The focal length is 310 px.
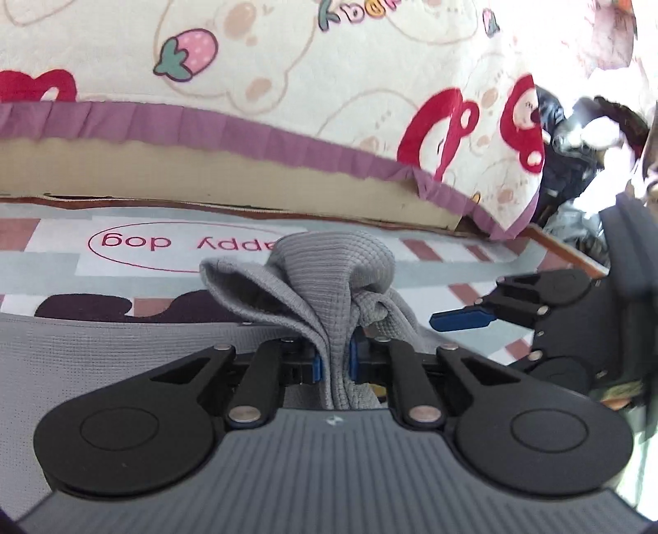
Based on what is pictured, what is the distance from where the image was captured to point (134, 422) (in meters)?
0.05

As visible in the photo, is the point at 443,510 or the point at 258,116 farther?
the point at 258,116

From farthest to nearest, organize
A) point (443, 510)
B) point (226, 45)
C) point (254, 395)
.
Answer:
point (226, 45) > point (254, 395) > point (443, 510)

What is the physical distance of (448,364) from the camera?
0.08 metres

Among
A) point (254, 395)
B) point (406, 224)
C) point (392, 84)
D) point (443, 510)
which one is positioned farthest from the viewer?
point (406, 224)

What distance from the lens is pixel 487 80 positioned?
49.1 cm

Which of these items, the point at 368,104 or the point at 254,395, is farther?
the point at 368,104

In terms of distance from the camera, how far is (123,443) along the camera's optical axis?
0.04 metres

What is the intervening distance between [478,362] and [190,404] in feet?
0.27

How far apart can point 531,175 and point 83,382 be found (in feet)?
2.83

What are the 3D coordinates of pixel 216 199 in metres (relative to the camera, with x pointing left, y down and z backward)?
(0.169, -0.097, -0.418)

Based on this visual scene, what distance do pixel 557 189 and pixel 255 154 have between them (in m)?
0.79

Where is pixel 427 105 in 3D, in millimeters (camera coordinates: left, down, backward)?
(-165, -276, -456)

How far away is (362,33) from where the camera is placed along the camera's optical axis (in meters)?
0.34

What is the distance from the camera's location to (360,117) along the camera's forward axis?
1.399ft

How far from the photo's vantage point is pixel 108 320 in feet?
0.63

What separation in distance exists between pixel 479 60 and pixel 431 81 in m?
0.16

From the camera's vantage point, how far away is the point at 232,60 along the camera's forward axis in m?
0.30

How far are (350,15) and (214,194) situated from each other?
1.078ft

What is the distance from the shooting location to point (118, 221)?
0.966 ft

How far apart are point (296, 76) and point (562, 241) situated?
0.78 metres

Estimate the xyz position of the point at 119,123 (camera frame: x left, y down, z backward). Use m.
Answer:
(0.260, -0.174, -0.276)

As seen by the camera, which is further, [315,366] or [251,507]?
[315,366]
